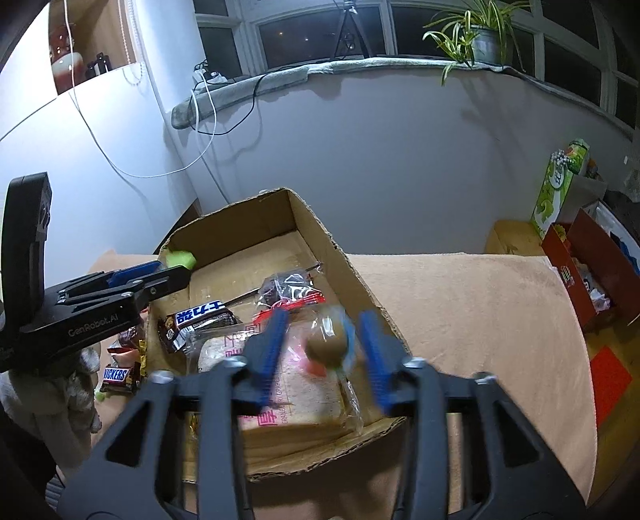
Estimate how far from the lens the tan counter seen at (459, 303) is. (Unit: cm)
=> It's about 20.3 cm away.
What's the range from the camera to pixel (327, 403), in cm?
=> Its depth is about 13.3 cm.
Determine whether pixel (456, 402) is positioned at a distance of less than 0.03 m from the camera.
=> no
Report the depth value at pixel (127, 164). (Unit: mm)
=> Roughly 457 mm from the viewpoint.
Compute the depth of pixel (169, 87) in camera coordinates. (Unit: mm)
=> Approximately 526 mm.
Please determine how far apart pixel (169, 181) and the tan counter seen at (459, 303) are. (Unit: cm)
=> roughly 77.4 cm
